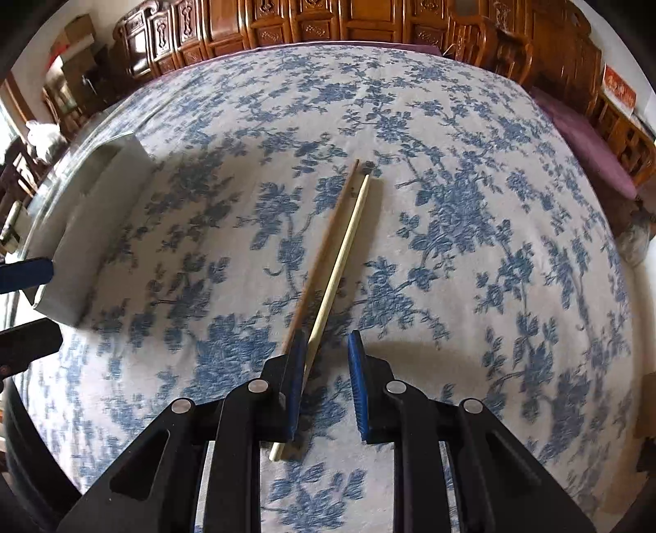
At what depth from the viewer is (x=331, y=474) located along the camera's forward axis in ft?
0.334

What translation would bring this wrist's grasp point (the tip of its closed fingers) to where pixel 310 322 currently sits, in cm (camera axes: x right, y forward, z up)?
(-1.0, 0.9, 1.1)

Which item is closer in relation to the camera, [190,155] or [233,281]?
[233,281]

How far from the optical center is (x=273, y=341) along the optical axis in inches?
5.32

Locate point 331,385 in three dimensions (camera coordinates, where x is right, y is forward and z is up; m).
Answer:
(0.003, 0.123, -0.056)

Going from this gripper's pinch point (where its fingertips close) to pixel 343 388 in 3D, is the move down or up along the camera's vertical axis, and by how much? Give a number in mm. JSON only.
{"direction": "down", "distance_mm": 21}

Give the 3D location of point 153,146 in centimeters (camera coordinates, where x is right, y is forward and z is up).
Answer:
(-23.3, 24.8, 17.6)

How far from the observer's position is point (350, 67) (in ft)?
0.961

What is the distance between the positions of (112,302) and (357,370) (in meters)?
0.202

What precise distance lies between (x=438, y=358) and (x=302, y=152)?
0.188 meters

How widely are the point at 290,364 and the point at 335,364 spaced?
0.041m

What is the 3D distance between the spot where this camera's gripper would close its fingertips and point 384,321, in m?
0.034

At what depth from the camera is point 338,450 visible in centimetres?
10.8

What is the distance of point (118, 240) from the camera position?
183mm

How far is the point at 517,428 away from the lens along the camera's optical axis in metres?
0.098

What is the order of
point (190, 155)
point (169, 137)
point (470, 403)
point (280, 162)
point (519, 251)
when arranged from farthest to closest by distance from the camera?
point (169, 137) > point (190, 155) > point (280, 162) > point (519, 251) > point (470, 403)

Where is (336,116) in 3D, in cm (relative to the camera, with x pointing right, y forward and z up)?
(1.1, 22.3, 16.5)

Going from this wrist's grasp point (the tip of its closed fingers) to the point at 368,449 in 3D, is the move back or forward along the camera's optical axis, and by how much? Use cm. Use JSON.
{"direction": "back", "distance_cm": 2.2}

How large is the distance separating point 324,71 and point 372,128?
19.4 centimetres

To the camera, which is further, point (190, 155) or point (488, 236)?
point (190, 155)

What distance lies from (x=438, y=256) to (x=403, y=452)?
4.92 inches

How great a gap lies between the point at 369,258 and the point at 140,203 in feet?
0.754

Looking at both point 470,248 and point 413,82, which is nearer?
point 470,248

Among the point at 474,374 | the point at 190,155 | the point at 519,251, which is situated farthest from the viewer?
the point at 190,155

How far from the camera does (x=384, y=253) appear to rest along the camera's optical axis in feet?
0.499

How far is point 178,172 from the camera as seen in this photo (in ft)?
0.687

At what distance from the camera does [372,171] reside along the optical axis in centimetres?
18.3
